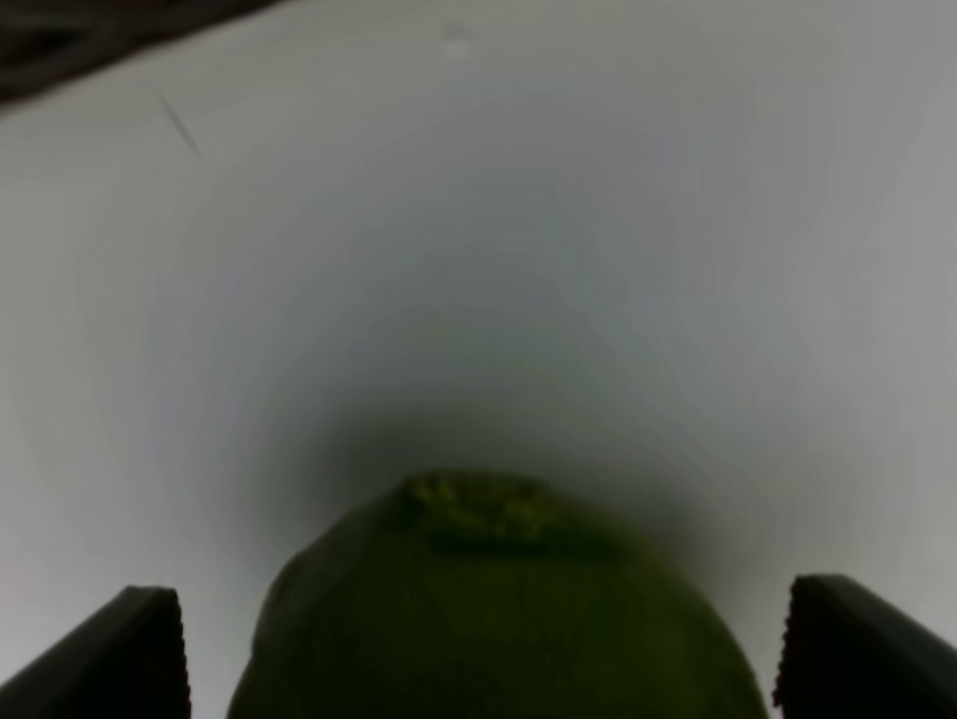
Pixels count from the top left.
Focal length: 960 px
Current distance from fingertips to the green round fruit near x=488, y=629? 22 millimeters
